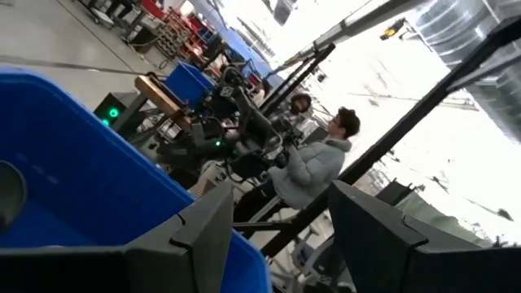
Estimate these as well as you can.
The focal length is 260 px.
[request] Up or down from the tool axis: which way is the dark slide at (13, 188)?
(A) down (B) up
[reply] A
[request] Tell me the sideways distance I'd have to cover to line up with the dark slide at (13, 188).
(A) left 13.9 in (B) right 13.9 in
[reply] A
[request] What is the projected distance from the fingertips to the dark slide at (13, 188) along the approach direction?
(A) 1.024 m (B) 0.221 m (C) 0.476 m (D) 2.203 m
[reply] B
